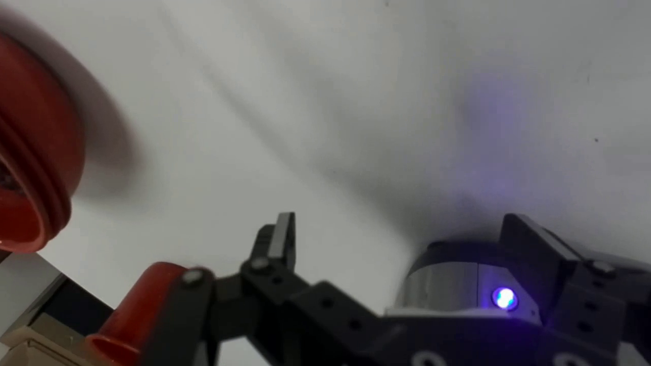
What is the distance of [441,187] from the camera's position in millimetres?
195

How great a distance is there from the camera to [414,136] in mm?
180

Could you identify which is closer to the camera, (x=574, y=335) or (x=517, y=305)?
(x=574, y=335)

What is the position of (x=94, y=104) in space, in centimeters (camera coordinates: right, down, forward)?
(-14.6, -5.0, 23.8)

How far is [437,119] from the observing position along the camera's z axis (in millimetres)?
170

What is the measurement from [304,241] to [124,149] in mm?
140

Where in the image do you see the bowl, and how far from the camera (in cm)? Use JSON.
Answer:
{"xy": [42, 102], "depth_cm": 21.2}

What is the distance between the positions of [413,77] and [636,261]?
0.147m

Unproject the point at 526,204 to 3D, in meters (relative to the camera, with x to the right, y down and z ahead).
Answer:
(0.100, 0.011, 0.185)

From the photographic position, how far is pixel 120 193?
0.988ft

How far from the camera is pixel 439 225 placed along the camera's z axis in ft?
0.701

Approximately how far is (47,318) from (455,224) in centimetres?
87.5

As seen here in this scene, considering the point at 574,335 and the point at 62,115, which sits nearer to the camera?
the point at 574,335

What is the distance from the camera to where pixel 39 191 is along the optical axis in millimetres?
209

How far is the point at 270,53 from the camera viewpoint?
0.571 ft

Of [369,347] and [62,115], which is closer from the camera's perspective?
[369,347]

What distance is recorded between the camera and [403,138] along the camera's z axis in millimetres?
182

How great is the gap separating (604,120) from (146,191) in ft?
0.935
